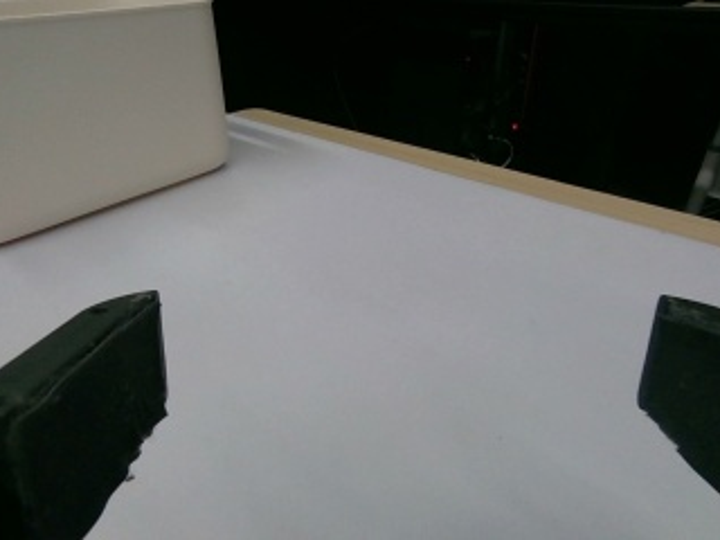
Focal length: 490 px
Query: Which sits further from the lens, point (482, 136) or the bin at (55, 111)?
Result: point (482, 136)
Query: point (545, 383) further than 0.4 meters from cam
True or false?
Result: false
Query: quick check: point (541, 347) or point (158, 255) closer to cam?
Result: point (541, 347)
